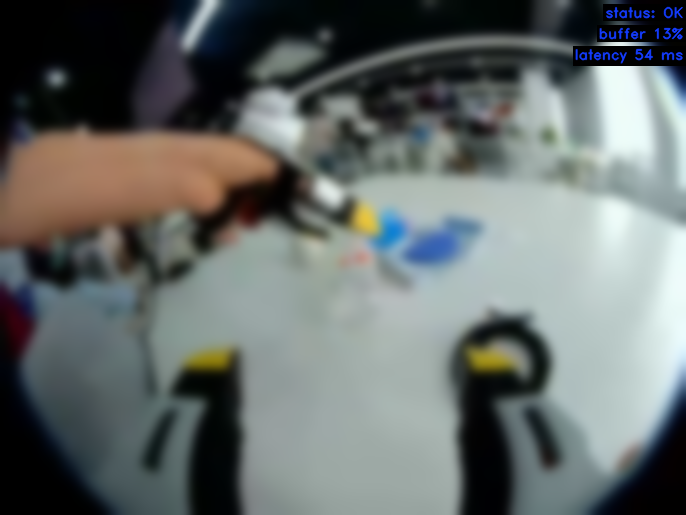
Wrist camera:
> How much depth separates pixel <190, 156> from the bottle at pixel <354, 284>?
16.1 centimetres
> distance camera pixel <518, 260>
30.1 centimetres
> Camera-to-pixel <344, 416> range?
16.5 centimetres
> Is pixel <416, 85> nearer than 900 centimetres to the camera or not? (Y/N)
Y
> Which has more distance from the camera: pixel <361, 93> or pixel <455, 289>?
pixel <361, 93>
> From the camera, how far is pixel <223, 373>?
7.7 centimetres
